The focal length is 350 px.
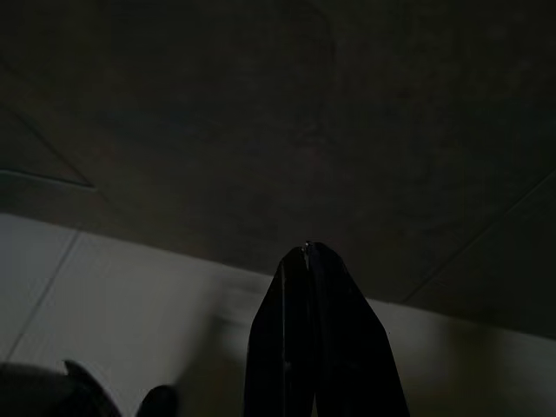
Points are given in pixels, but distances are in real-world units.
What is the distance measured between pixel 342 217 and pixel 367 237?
0.05 metres

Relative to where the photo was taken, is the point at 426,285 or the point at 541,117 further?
the point at 426,285

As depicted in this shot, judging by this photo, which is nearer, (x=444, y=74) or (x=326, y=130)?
(x=444, y=74)

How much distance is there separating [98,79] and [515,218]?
1.285 feet

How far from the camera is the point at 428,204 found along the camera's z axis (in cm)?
33.9

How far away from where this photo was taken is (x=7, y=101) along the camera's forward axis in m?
0.37

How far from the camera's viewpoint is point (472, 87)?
0.22m

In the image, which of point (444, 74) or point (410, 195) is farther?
point (410, 195)

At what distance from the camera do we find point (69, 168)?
1.604 feet

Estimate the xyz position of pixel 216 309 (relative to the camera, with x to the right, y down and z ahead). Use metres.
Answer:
(-0.128, 0.225, 0.720)

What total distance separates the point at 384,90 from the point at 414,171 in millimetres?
93

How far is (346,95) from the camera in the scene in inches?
9.64

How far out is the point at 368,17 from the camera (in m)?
0.20

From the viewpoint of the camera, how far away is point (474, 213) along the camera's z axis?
0.33 m

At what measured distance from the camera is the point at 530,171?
0.876 ft

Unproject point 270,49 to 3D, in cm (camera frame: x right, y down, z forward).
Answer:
(-0.6, -9.7, 22.8)

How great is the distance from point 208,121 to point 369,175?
0.496 ft

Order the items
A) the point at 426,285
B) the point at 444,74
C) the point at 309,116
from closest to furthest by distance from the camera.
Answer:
1. the point at 444,74
2. the point at 309,116
3. the point at 426,285

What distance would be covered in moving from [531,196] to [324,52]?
0.22m

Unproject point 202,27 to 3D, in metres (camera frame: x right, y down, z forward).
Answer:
(-0.049, -0.110, 0.225)

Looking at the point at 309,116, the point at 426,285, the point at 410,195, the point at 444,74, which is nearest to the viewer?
the point at 444,74

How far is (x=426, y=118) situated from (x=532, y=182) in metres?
0.11

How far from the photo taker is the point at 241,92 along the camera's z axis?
26.9 cm
